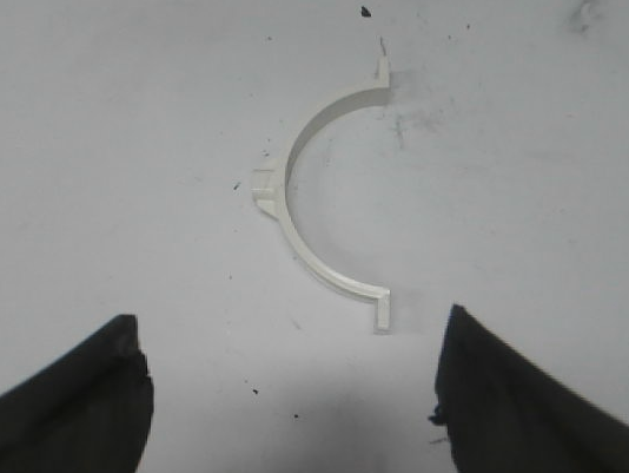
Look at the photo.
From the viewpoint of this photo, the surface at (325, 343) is 298 millimetres away.
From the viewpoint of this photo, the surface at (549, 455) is 82 millimetres away.
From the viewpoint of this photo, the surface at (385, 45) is 343 millimetres away.
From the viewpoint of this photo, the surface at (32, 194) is 321 millimetres away.
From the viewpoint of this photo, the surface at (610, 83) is 332 millimetres away.
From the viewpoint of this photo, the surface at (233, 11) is 351 millimetres away.
